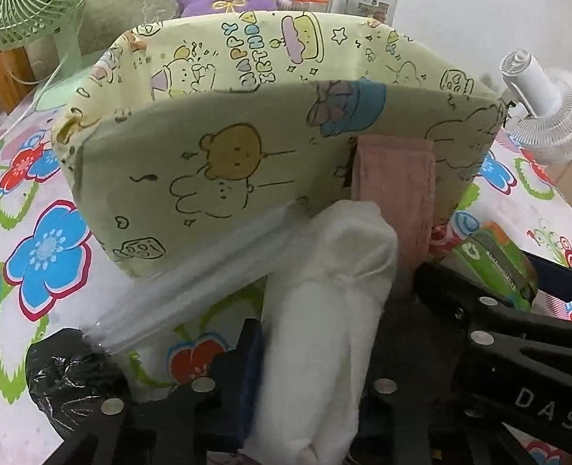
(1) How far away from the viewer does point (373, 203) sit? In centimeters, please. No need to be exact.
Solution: Roughly 10 cm.
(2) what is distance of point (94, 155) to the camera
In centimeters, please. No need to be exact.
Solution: Roughly 7 cm.
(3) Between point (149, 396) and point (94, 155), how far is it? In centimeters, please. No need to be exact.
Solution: Roughly 11 cm.
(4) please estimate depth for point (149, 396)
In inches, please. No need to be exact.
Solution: Roughly 5 in.
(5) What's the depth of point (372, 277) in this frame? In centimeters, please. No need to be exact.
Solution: Roughly 9 cm.
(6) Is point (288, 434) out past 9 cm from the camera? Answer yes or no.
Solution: No.
